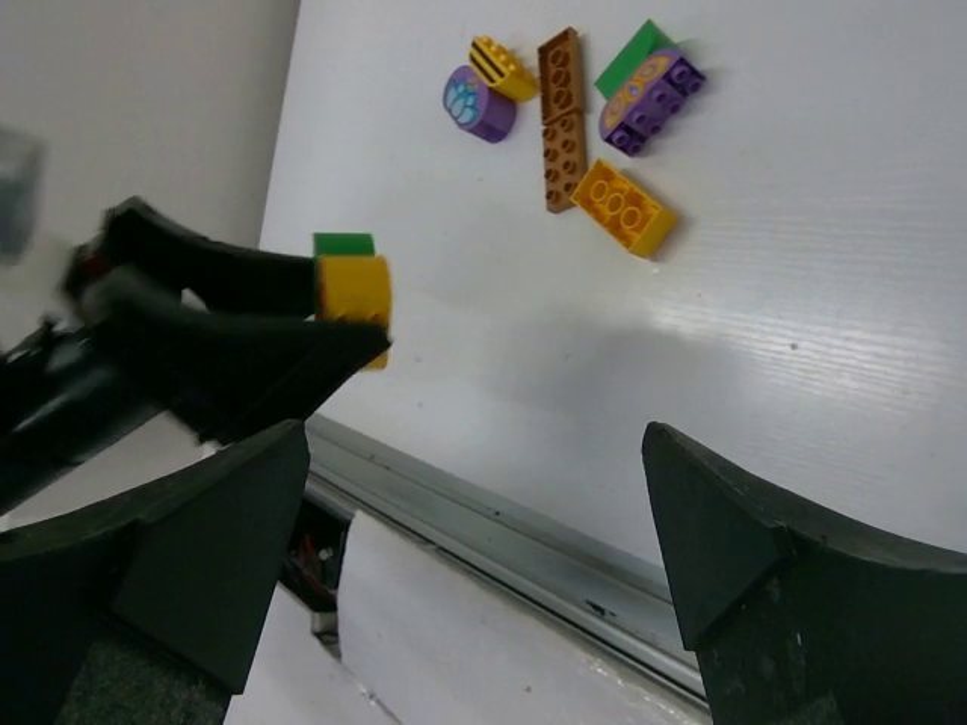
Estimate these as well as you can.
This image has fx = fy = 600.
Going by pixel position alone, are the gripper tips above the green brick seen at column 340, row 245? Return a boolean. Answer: False.
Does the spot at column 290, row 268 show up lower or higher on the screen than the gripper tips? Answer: The spot at column 290, row 268 is higher in the frame.
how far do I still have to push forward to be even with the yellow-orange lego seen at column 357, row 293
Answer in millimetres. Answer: Close to 123mm.
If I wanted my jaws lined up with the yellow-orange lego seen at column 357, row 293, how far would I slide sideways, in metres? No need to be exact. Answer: 0.06m to the left or so.
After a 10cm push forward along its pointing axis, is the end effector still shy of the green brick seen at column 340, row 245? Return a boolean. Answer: true
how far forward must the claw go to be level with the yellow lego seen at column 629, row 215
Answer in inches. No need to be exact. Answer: Around 8in to go.
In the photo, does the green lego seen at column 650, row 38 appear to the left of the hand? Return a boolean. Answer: false
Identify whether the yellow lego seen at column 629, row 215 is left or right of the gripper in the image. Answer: Hmm, right.
